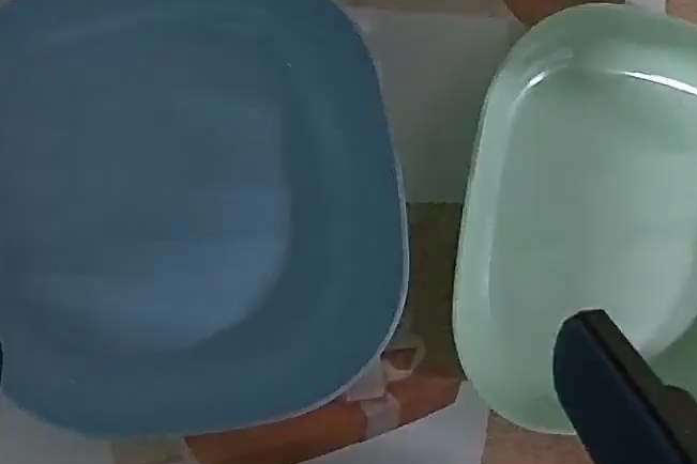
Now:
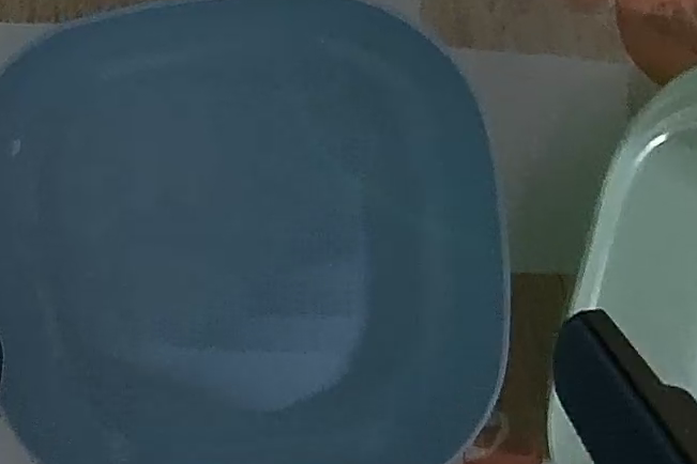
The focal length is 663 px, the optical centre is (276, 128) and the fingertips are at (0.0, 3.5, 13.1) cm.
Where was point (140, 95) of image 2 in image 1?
[81, 57]
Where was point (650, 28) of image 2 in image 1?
out of view
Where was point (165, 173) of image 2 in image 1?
[102, 124]
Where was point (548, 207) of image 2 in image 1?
[436, 144]
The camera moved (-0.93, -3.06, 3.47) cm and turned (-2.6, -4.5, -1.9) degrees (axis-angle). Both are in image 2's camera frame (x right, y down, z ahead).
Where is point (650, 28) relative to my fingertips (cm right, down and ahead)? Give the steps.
Match in image 1: out of view, so can't triangulate
Estimated depth ≈ 20.6 cm
Right of the camera ≈ 13.2 cm
Down from the camera ≈ -3.5 cm
Offset = (right, down, depth) - fingertips = (13.2, -3.5, 20.6) - (0.0, 3.5, 13.1) = (13.2, -7.0, 7.5) cm
Between the fingers? no
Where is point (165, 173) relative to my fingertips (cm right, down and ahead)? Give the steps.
Match in image 1: (102, 124)
Lens distortion: small
Without the rotation = (102, 124) rotated by (2.6, 4.5, 1.9) degrees = (157, 89)
Shift in y = 89 - 173 = -84 px
Pixels from centre = 89 - 128 = -39 px
Depth = (focal length · move down - pixels from centre · move ahead) / shift = (663 · (-3.06) - (-39) · 3.47) / (-84) = (-2028.78 - (-135.33)) / (-84) = -1893.45 / (-84) = 22.5 cm
Right of the camera = (x - centre x) · depth / focal length = (165 - 276) · 22.5 / 663 = -3.8 cm
Down from the camera = (y - centre y) · depth / focal length = (173 - 128) · 22.5 / 663 = 1.5 cm
Offset = (right, down, depth) - fingertips = (-3.8, 1.5, 22.5) - (0.0, 3.5, 13.1) = (-3.8, -2.0, 9.4) cm
Between the fingers? no
